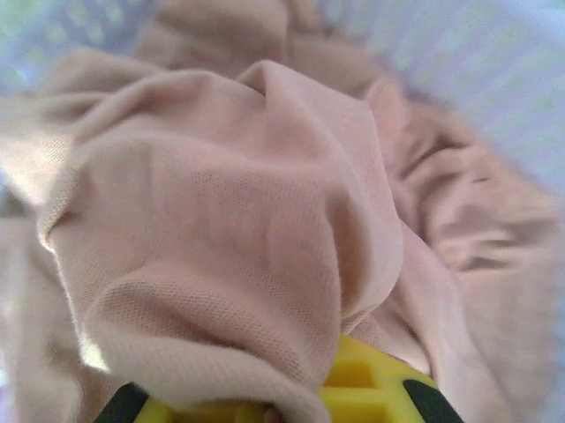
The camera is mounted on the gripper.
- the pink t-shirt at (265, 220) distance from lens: 7.1 centimeters
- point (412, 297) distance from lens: 16.6 centimeters
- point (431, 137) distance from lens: 19.8 centimeters
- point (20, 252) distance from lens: 18.4 centimeters
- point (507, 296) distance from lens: 18.7 centimeters
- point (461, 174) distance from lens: 19.5 centimeters
